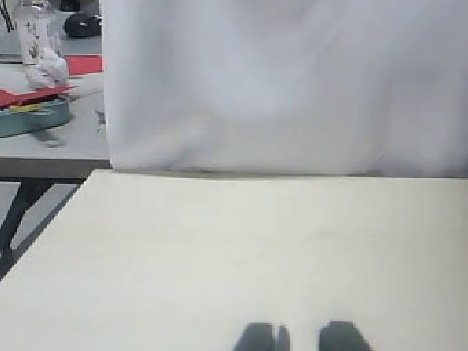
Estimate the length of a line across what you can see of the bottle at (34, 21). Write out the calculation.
Actual span ≈ 6.0 cm
Edge pixels: (16, 26), (56, 17)
Span in the image = √((56 - 16)² + (26 - 17)²) = 41 px
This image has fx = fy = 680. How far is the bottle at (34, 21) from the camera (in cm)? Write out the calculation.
Depth = focal length × actual span / span in the image = 680 × 6.0 / 41 = 99.5 cm
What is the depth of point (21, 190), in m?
1.002
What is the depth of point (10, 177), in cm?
77.4
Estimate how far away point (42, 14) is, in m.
1.043
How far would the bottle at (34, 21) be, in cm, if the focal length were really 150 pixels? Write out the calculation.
Depth = focal length × actual span / span in the image = 150 × 6.0 / 41 = 22.0 cm
